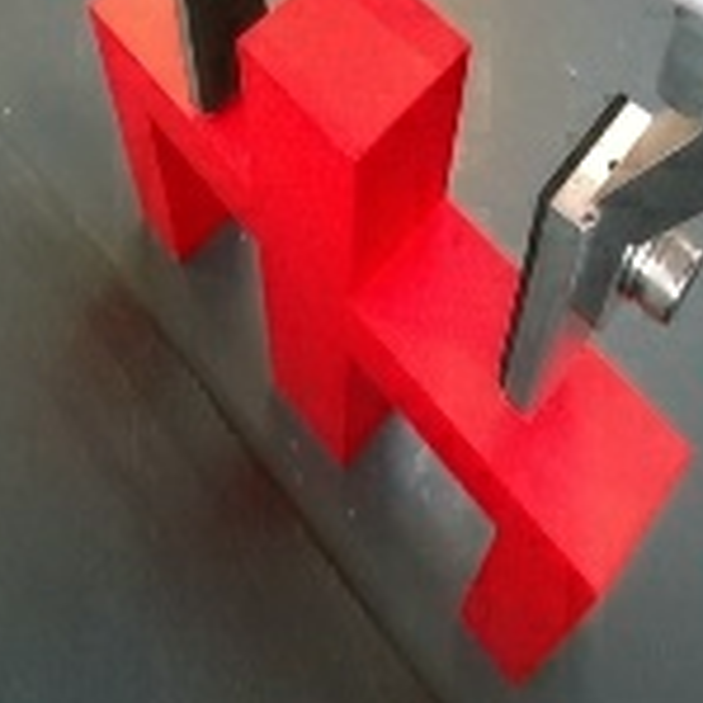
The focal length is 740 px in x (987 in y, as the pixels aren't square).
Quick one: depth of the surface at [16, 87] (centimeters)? That's 26.4 centimeters.
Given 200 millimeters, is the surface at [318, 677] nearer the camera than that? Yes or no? Yes
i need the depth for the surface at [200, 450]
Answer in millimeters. Approximately 187 millimeters.
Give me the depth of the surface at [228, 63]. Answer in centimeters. I'd say 16.7 centimeters.
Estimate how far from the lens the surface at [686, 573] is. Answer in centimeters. Depth: 20.3 centimeters.
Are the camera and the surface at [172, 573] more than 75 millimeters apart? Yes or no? Yes
